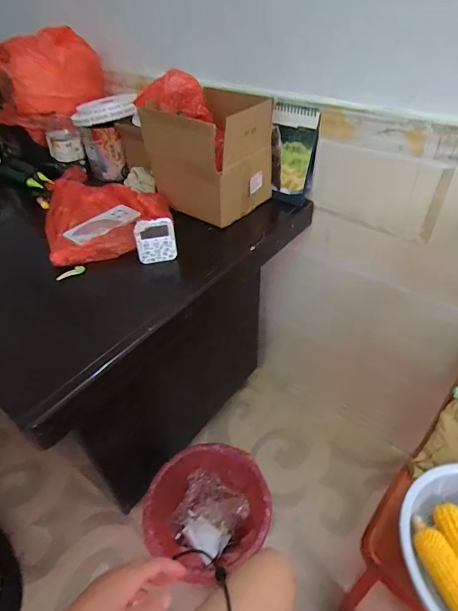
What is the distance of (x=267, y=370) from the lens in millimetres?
1301

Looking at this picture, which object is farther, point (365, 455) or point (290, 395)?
point (290, 395)

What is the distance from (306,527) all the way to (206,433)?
1.378 feet

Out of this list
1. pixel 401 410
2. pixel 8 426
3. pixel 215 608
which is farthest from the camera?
pixel 8 426

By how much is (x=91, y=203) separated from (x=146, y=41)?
655 mm

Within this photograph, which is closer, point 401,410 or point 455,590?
point 455,590

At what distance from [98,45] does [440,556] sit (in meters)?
1.433

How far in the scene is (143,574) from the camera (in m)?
0.397

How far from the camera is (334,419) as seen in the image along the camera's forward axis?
1.177m

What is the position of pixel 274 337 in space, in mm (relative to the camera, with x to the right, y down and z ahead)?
(156, 110, 1269)

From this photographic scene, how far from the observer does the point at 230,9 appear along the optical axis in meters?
1.289

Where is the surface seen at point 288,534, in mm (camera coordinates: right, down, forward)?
(172, 662, 1083)

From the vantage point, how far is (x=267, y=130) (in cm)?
78.4

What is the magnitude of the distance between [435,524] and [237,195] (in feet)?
2.342

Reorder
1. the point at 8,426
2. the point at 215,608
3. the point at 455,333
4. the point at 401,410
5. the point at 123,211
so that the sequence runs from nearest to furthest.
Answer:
the point at 215,608, the point at 123,211, the point at 455,333, the point at 401,410, the point at 8,426

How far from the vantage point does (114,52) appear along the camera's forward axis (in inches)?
44.29

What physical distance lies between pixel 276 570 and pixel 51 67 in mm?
1232

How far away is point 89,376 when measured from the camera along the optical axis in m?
0.551

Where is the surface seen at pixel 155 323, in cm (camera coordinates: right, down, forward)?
(-12.1, 2.9, 62.1)

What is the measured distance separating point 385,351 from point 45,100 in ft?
3.880

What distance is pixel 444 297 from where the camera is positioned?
94.1cm

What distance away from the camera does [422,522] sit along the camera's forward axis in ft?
2.076
